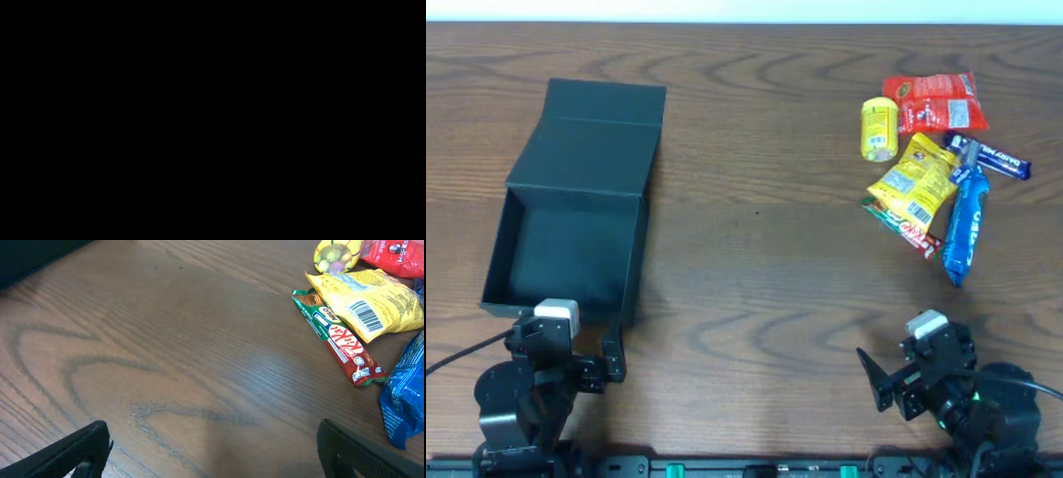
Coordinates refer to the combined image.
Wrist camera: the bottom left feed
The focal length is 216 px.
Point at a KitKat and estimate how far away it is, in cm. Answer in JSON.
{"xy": [338, 336], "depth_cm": 22.6}
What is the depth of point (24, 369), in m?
0.224
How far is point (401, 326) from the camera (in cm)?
22.9
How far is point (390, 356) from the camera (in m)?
0.236
